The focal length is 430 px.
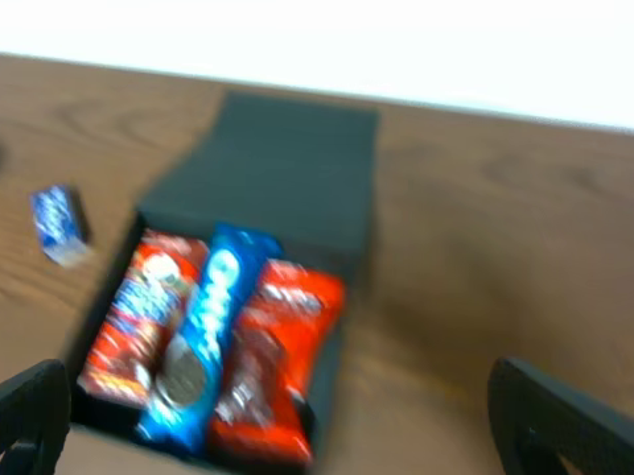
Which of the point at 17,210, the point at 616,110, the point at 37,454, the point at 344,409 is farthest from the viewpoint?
the point at 616,110

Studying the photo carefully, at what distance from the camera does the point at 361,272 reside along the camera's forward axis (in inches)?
16.60

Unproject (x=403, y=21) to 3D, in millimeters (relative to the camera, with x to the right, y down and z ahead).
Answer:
(92, -232, 470)

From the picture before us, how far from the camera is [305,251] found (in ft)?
1.191

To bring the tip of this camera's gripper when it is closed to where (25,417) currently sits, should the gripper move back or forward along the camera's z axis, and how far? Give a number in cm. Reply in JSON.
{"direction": "back", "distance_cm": 2.0}

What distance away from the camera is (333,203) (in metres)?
0.397

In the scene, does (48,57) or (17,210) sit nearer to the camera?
(17,210)

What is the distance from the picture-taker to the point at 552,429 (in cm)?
7.8

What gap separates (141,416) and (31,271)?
0.726 ft

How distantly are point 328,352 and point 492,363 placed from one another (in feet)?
0.464

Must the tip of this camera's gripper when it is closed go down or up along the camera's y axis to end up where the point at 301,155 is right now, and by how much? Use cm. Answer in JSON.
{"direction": "up", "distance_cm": 12.6}

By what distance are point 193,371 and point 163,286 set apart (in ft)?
0.261

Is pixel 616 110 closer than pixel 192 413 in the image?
No

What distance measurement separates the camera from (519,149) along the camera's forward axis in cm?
50.5

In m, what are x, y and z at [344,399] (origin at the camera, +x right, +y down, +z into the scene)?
(0.022, 0.136, 0.363)

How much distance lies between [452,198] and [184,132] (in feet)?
1.043

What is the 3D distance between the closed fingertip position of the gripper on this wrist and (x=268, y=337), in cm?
24.8

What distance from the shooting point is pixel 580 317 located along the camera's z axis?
1.337ft

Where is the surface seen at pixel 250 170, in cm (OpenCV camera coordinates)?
(-6.9, -6.8, 43.3)

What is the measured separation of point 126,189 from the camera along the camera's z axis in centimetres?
46.3

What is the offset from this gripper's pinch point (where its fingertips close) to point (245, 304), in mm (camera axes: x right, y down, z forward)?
(-48, 19, 249)

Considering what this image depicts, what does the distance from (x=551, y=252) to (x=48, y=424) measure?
1.493 ft

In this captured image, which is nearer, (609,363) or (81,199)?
(609,363)

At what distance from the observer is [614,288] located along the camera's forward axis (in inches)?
16.65

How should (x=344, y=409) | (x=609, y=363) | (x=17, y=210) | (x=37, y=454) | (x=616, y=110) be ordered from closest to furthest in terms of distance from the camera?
(x=37, y=454)
(x=344, y=409)
(x=609, y=363)
(x=17, y=210)
(x=616, y=110)

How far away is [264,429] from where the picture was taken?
12.20 inches

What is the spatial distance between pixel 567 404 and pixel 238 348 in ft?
0.911
